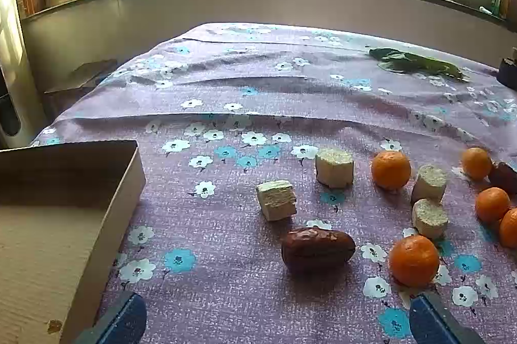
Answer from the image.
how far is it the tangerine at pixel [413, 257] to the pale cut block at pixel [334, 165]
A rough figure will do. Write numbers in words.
ten centimetres
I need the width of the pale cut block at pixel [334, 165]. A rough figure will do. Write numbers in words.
three centimetres
